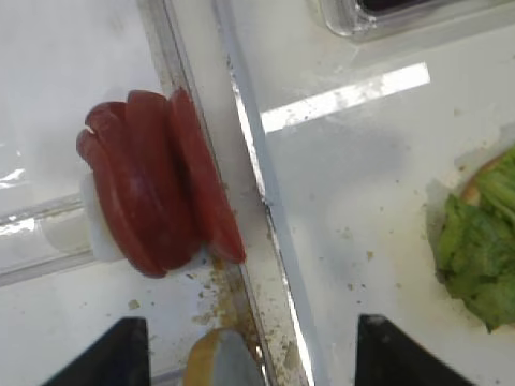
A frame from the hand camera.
<question>The tomato slice at (212, 211) — real length (cm)?</question>
<answer>Approx. 7.4 cm.</answer>
